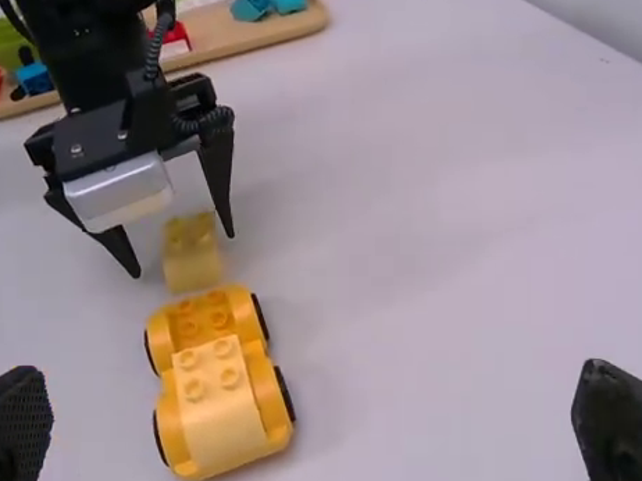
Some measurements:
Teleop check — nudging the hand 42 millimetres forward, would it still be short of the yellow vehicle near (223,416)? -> Yes.
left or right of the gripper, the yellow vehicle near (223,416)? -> Left.
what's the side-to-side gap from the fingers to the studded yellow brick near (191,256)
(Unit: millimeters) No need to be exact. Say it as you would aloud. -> Left by seventy-one millimetres.
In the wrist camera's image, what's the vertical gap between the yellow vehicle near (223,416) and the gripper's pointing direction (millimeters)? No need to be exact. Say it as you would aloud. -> Down by one hundred ten millimetres.
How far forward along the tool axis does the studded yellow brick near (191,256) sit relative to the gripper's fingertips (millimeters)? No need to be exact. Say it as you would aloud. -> Two hundred ten millimetres.
